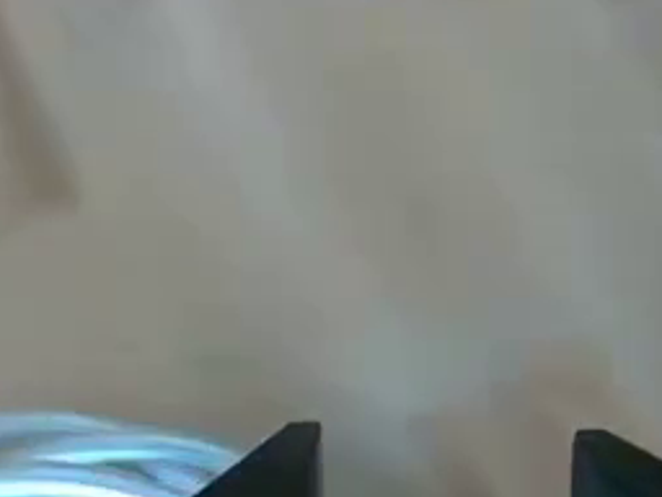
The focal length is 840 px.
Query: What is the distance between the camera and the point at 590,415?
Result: 17.4 cm.
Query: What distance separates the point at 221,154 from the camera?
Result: 19.9 cm.
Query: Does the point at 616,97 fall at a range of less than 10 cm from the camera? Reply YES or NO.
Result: NO.
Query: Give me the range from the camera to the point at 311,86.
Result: 20.2 cm.
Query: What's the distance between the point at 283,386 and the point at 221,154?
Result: 5.7 cm.
